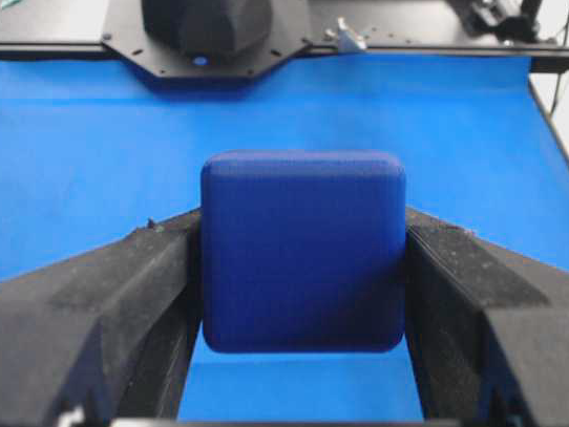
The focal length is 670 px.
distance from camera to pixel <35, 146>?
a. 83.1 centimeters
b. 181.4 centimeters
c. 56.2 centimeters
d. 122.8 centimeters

c.

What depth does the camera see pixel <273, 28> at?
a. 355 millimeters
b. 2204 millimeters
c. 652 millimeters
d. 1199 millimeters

c.

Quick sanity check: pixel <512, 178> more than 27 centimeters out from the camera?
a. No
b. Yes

b.

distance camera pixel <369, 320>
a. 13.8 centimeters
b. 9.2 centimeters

a.

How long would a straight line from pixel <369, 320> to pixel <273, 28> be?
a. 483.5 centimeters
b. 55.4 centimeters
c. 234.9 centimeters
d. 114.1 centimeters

b.

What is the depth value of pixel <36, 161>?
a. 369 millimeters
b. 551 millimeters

b.

